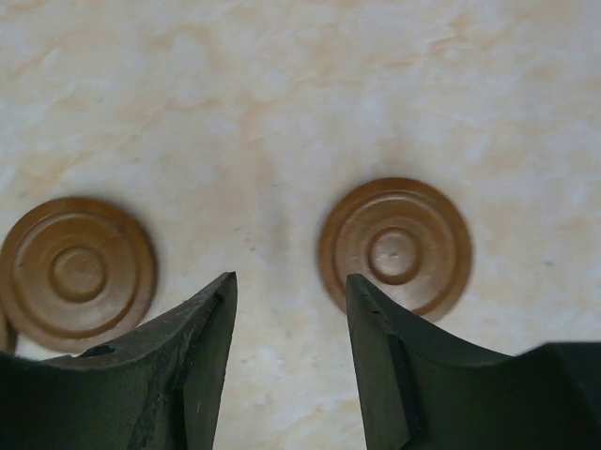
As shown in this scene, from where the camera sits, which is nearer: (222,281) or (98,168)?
(222,281)

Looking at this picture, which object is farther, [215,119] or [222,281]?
[215,119]

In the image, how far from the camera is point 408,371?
6.8 cm

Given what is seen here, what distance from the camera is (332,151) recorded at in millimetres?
269

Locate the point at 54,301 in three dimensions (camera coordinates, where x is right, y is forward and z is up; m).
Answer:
(-0.174, 0.258, -0.052)

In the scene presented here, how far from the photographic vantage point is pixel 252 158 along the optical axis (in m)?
0.27

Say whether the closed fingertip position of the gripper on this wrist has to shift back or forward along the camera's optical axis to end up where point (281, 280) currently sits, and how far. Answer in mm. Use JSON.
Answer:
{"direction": "forward", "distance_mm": 117}

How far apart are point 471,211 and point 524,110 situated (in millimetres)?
87

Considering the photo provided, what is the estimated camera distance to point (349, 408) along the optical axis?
10.47 inches

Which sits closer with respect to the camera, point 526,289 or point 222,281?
point 222,281

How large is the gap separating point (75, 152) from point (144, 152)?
0.164 feet

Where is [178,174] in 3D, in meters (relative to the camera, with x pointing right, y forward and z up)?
(-0.088, 0.266, 0.039)

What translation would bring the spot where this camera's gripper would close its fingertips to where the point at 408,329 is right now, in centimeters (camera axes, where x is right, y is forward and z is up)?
(2.9, -6.2, -0.4)

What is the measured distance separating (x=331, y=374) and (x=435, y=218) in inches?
5.28

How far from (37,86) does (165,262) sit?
0.16m

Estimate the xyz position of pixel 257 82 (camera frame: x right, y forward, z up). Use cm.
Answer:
(-3.1, 26.9, 10.6)

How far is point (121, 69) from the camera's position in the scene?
26.7cm

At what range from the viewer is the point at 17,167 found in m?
0.26

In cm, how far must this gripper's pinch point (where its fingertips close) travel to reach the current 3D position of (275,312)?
12.5

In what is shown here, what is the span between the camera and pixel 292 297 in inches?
10.49

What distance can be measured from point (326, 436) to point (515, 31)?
1.090ft

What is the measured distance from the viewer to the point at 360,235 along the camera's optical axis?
259 mm

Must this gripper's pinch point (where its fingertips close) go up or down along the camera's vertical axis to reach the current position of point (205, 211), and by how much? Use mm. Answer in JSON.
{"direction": "up", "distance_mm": 32}

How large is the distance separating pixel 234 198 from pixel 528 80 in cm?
23.7

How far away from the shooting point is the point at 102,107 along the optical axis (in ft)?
0.87
